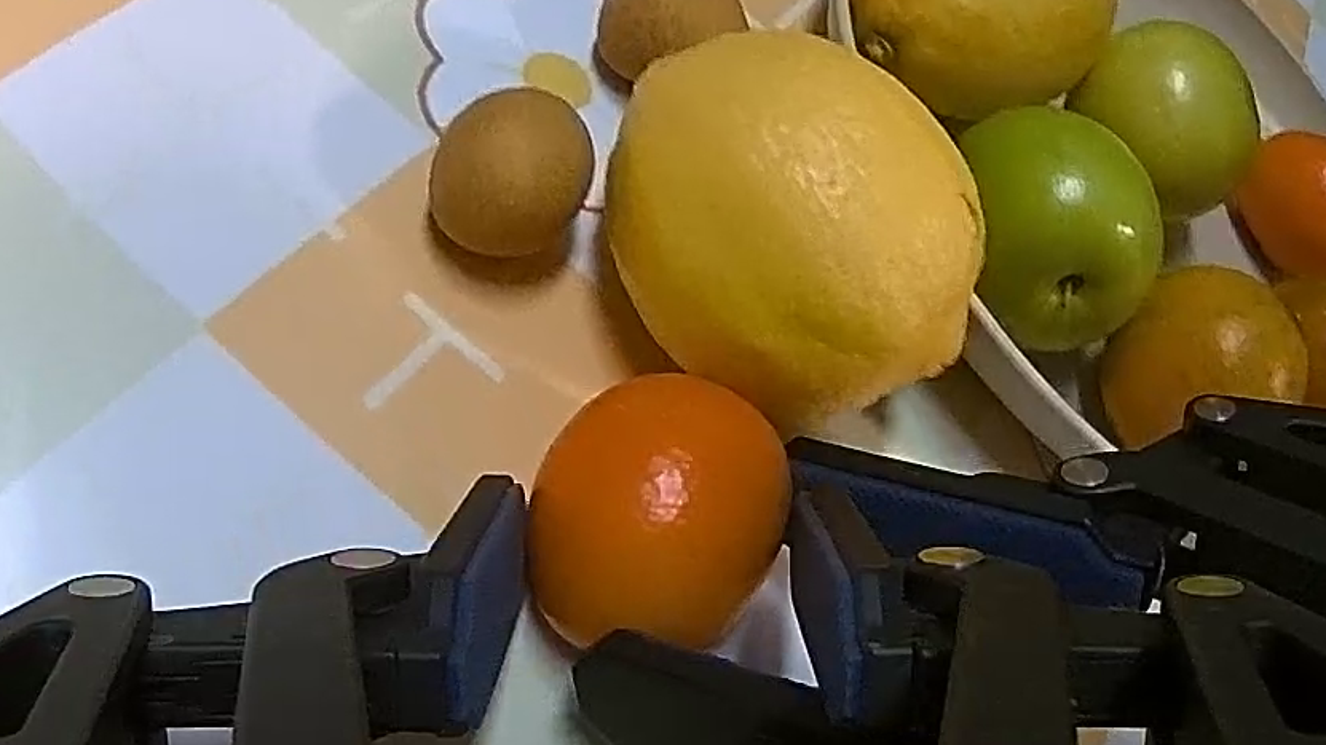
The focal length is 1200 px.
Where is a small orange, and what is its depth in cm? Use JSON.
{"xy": [658, 496], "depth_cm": 14.6}
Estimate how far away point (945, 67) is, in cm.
22.9
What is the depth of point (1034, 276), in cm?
20.6
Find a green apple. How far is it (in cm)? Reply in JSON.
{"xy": [1074, 230], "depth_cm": 20.4}
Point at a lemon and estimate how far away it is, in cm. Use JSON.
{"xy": [790, 208], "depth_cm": 16.6}
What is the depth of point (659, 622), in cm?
14.4
